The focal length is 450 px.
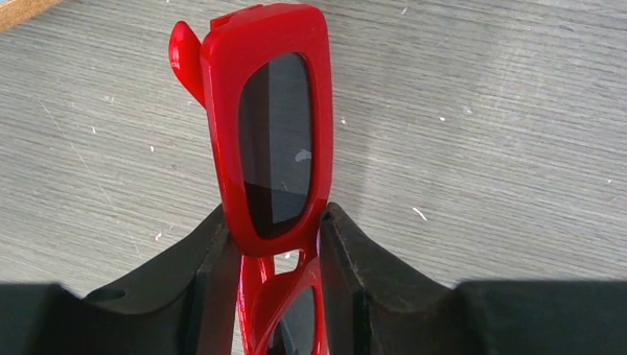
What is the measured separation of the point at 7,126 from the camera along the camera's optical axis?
0.812 feet

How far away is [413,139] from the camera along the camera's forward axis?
0.214 meters

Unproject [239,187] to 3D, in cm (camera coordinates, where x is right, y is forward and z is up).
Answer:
(-1.7, 10.6, -0.2)

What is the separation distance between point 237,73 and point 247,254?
46 millimetres

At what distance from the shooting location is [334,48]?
0.200 meters

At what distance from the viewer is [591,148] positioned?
0.666 feet

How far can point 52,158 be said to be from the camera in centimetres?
25.2

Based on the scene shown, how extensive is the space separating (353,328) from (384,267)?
0.079 ft

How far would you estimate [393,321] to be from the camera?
0.147 feet

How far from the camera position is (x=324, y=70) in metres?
0.120

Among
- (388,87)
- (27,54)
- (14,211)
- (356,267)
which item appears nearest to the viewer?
(356,267)

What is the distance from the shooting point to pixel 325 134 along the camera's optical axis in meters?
0.125

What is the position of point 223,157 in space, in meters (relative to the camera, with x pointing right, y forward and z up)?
(-0.021, 0.101, 0.005)

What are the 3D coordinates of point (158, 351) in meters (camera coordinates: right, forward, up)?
(-0.018, 0.051, -0.020)

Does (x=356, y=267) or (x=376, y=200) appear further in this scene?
(x=376, y=200)

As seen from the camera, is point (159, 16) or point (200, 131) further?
point (200, 131)

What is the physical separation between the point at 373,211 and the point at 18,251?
0.776 ft

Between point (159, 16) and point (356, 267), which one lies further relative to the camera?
point (159, 16)

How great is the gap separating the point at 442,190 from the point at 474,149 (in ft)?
0.083

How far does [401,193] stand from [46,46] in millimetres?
196

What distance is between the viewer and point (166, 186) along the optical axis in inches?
9.76

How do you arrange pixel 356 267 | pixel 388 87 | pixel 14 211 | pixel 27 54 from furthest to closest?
pixel 14 211 → pixel 27 54 → pixel 388 87 → pixel 356 267

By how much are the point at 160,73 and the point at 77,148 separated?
0.073 metres
